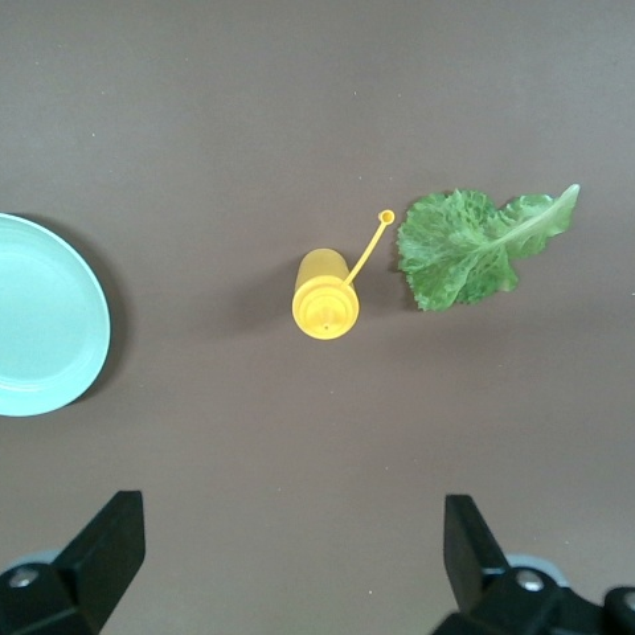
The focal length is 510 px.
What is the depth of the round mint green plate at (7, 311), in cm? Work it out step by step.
Actual size ≈ 19.8 cm
Edge pixels: (7, 214), (7, 414)
Size in pixels = 414 - 214 = 200 px
Distance from the camera = focal length × actual size / size in pixels = 510 × 19.8 / 200 = 50.5 cm
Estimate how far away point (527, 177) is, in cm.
48.4
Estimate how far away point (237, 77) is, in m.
0.450
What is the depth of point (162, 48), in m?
0.441
